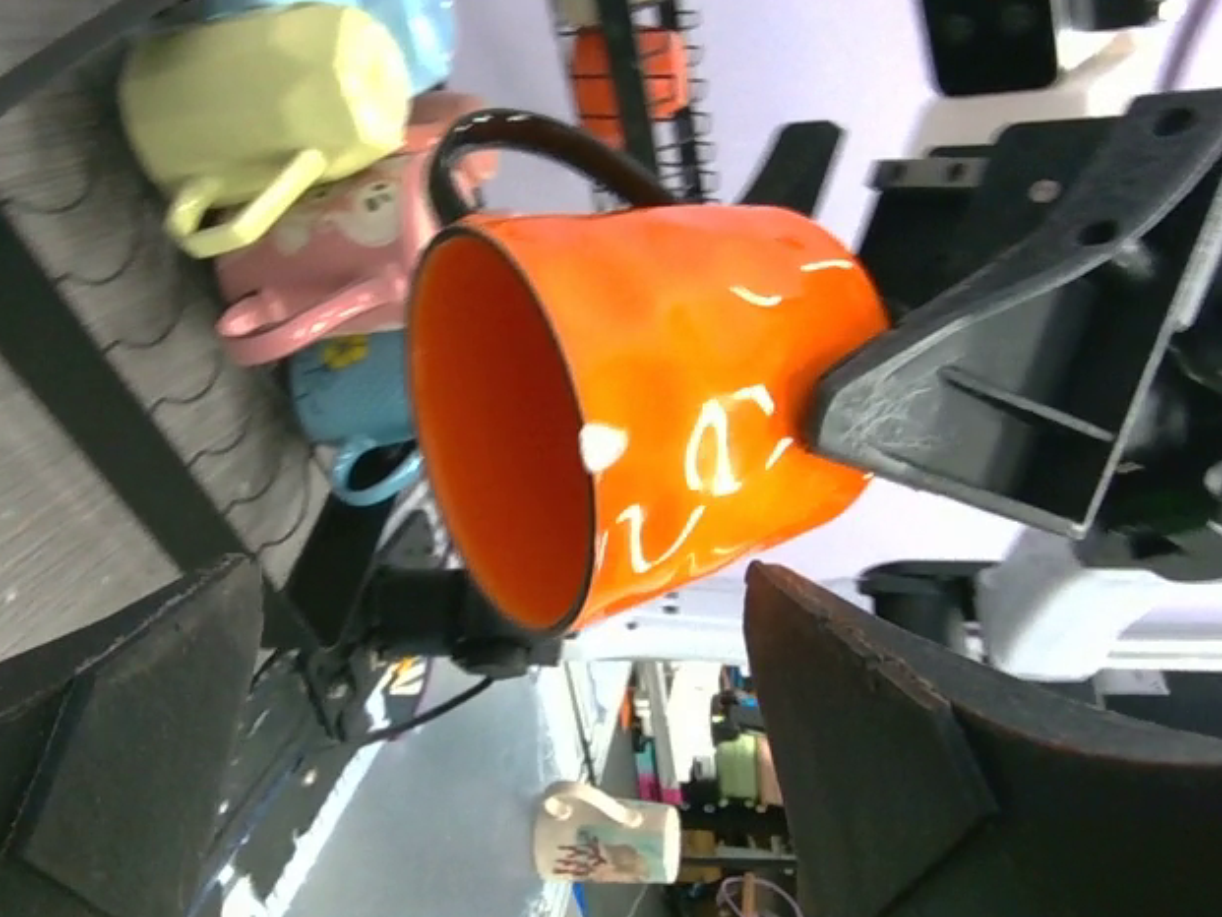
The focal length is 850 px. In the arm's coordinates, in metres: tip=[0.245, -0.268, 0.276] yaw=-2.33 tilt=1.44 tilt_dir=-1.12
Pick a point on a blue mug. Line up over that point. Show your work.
Blue mug: pixel (349, 388)
Spot straight below the gripper: left of the image
Error right in the image ~ 0.250 m
Error up in the image ~ 0.164 m
Image right, in the arm's axes = (cos(yaw), sin(yaw)) = (cos(-2.33), sin(-2.33)) = (-0.688, -0.725)
Image up, in the arm's axes = (-sin(yaw), cos(yaw)) = (0.725, -0.688)
Move = error right * image right + error up * image up = 0.250 * (-0.688, -0.725) + 0.164 * (0.725, -0.688) = (-0.053, -0.294) m
Target = tip + move = (0.245, -0.268) + (-0.053, -0.294) = (0.192, -0.562) m
Length of the move = sqrt((-0.053)**2 + (-0.294)**2) = 0.299 m
Already lined up (within 0.02 m)? 0.299 >= 0.02, so no
